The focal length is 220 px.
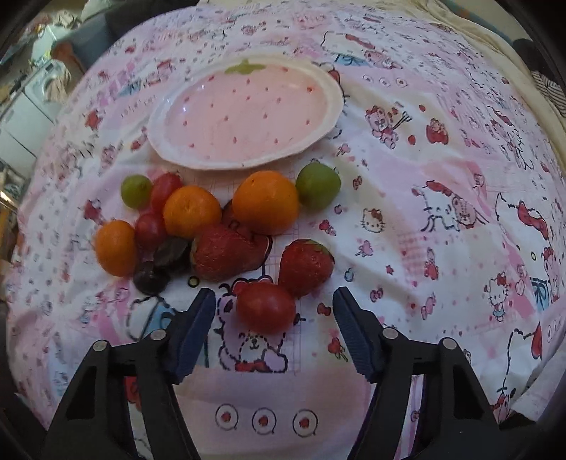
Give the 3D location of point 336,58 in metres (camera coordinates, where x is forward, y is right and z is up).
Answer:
(0.209, 0.082, 0.233)

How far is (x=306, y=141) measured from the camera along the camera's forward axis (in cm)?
15.9

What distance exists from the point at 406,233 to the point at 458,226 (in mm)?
53

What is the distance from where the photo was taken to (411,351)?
60 millimetres

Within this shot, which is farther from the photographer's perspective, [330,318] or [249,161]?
[249,161]

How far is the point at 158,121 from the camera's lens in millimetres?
183

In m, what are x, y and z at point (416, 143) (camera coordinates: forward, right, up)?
(0.166, 0.138, 0.090)

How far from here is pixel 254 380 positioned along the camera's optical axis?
0.104 m

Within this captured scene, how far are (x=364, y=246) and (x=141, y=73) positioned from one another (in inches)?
16.58

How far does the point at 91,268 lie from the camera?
5.75 inches

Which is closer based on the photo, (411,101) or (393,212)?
(393,212)

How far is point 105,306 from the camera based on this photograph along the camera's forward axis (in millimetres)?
119

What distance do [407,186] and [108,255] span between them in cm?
22.6

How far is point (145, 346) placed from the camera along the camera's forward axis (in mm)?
64

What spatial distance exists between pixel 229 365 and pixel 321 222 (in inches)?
4.44

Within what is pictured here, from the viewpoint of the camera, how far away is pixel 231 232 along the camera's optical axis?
13.1 cm

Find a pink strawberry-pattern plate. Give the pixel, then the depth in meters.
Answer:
[247,110], 0.206 meters

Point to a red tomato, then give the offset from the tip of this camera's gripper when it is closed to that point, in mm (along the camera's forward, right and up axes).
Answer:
(265, 307), offset (-22, -5, -1)

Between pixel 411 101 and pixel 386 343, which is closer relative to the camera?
pixel 386 343
